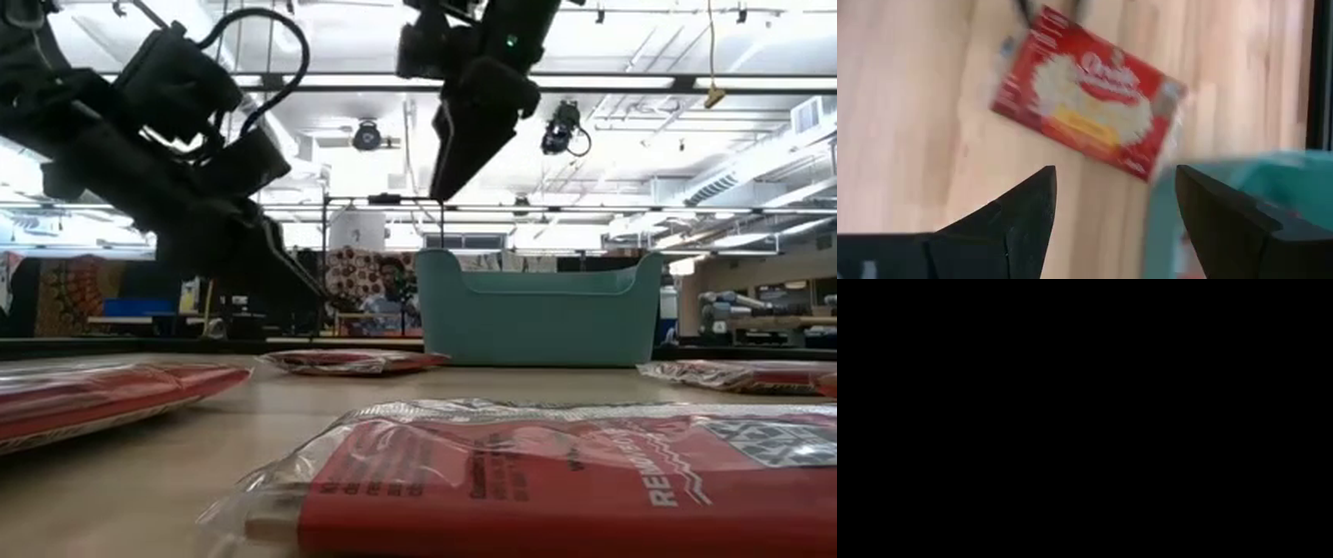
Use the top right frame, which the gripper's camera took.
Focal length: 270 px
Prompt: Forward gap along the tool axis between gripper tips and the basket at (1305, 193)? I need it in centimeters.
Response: 12.9 cm

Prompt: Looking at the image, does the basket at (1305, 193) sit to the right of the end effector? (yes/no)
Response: Yes

